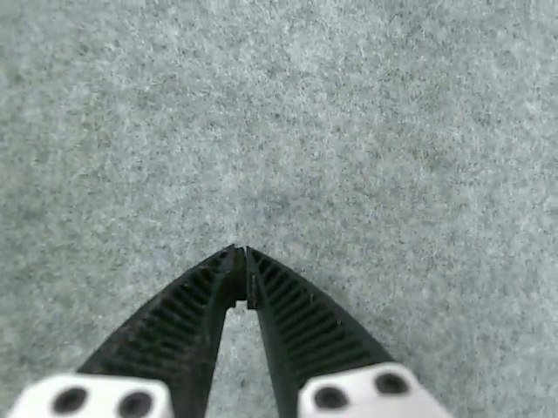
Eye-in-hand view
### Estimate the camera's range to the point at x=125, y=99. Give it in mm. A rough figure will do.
145 mm

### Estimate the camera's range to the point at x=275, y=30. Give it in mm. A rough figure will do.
159 mm

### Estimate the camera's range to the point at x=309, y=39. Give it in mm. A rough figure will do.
162 mm

